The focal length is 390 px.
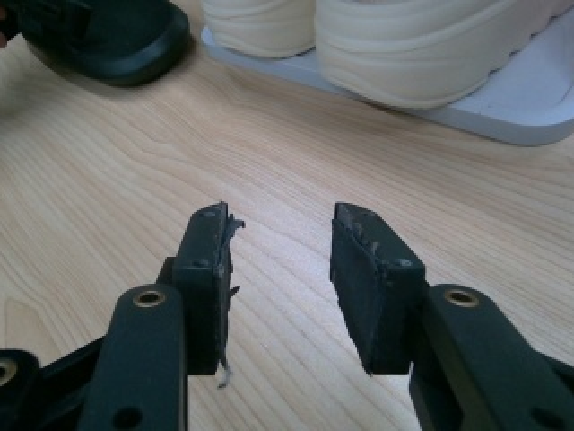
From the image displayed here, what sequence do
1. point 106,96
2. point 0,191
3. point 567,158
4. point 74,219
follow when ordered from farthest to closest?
point 106,96 → point 0,191 → point 74,219 → point 567,158

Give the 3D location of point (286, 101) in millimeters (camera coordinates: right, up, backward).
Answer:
(-1, 70, -241)

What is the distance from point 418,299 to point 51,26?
0.327 metres

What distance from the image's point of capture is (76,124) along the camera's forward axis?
11.09 inches

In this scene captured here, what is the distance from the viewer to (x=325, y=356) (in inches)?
6.08

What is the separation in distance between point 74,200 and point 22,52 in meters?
0.252

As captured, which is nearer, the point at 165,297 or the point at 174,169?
the point at 165,297

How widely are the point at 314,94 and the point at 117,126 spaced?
0.462ft

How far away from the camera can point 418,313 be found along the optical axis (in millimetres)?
77

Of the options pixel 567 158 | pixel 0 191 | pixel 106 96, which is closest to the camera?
pixel 567 158

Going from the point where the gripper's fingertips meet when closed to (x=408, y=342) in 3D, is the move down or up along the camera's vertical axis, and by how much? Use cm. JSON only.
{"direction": "down", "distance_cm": 1.8}

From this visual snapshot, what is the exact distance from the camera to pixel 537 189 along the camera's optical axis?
17.4cm

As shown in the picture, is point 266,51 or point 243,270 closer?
point 243,270

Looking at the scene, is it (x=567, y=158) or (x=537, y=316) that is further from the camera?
(x=567, y=158)

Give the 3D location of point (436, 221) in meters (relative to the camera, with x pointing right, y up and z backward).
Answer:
(0.064, -0.003, -0.176)

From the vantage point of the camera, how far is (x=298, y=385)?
5.93 inches

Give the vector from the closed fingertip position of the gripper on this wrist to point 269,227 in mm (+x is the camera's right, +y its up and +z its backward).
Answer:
(-7, 1, -80)

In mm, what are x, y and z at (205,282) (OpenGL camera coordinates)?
(-16, -13, -73)

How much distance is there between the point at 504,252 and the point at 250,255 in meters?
0.107

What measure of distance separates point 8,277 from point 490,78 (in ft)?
0.925

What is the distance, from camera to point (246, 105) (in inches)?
9.75

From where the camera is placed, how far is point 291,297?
0.170 m

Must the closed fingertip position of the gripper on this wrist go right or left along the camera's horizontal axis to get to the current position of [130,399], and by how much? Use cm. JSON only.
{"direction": "left", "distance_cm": 1.8}

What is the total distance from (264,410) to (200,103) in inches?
7.63

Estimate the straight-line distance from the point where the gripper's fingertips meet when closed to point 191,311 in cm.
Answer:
4.4

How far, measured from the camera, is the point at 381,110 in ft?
0.718

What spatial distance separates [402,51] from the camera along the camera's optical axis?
168mm
